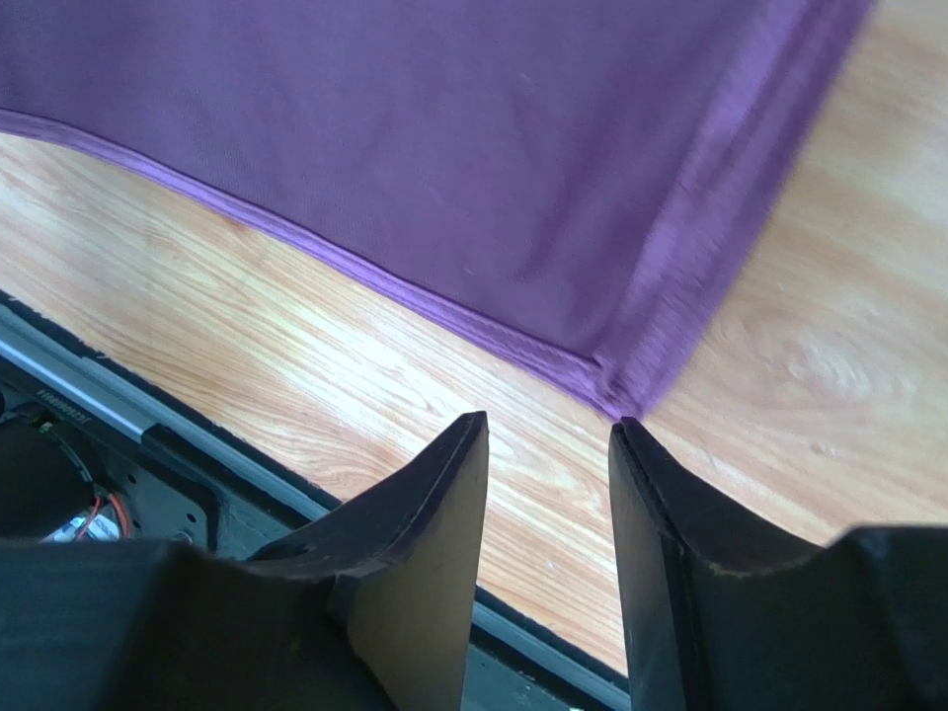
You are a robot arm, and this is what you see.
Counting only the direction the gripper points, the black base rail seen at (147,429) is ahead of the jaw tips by 3.8 inches.
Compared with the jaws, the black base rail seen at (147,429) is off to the left.
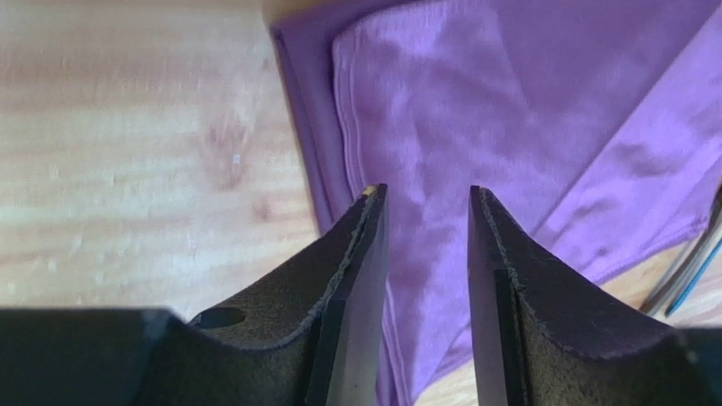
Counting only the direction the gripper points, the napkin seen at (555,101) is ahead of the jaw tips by 3.4 inches.
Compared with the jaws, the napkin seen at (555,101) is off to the right.
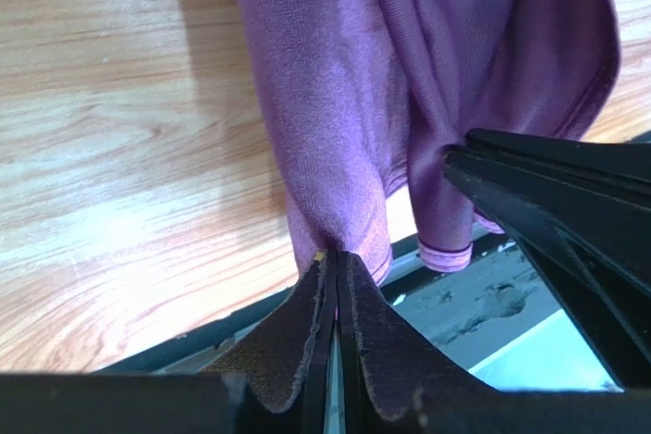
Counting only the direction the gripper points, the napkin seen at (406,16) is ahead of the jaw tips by 1.7 inches.
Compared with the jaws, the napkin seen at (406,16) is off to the right.
